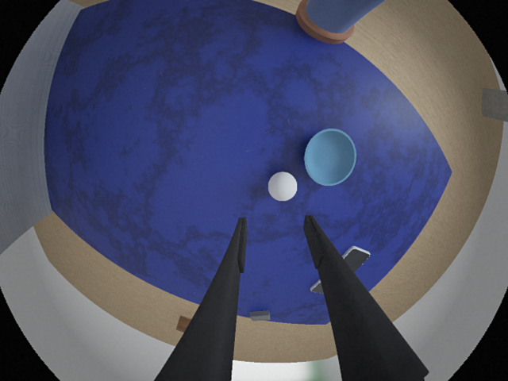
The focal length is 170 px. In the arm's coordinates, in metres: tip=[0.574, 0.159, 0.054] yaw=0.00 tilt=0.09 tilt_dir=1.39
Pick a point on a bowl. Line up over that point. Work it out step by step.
Bowl: at (330, 157)
Going straight down, the gripper lands at: (265, 170)
Gap right in the image ≈ 0.097 m
Gap up in the image ≈ 0.019 m
Image right, in the arm's axes = (cos(yaw), sin(yaw)) = (cos(0.00), sin(0.00)) = (1.000, 0.000)
Image up, in the arm's axes = (-sin(yaw), cos(yaw)) = (0.000, 1.000)
Move = gap right × image right + gap up × image up = 0.097 × (1.000, 0.000) + 0.019 × (0.000, 1.000) = (0.097, 0.019) m
Target = tip + move = (0.574, 0.159) + (0.097, 0.019) = (0.671, 0.178) m
Distance to move = √(0.097² + 0.019²) = 0.099 m
Lined up before the move (within 0.02 m)? 0.099 ≥ 0.02, so no
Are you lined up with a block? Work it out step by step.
Block: at (259, 315)
Going straight down, the gripper lands at: (265, 170)
Gap right in the image ≈ -0.014 m
Gap up in the image ≈ -0.394 m
Image right, in the arm's axes = (cos(yaw), sin(yaw)) = (cos(0.00), sin(0.00)) = (1.000, 0.000)
Image up, in the arm's axes = (-sin(yaw), cos(yaw)) = (0.000, 1.000)
Move = gap right × image right + gap up × image up = -0.014 × (1.000, 0.000) + (-0.394) × (0.000, 1.000) = (-0.014, -0.394) m
Target = tip + move = (0.574, 0.159) + (-0.014, -0.394) = (0.560, -0.235) m
Distance to move = √((-0.014)² + (-0.394)²) = 0.394 m
Lined up (within 0.02 m)? 0.394 ≥ 0.02, so no
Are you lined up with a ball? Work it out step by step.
Ball: at (282, 186)
Going straight down, the gripper lands at: (265, 170)
Gap right in the image ≈ 0.019 m
Gap up in the image ≈ -0.011 m
Image right, in the arm's axes = (cos(yaw), sin(yaw)) = (cos(0.00), sin(0.00)) = (1.000, 0.000)
Image up, in the arm's axes = (-sin(yaw), cos(yaw)) = (0.000, 1.000)
Move = gap right × image right + gap up × image up = 0.019 × (1.000, 0.000) + (-0.011) × (0.000, 1.000) = (0.019, -0.011) m
Target = tip + move = (0.574, 0.159) + (0.019, -0.011) = (0.593, 0.148) m
Distance to move = √(0.019² + (-0.011)²) = 0.022 m
Lined up (within 0.02 m)? 0.022 ≥ 0.02, so no
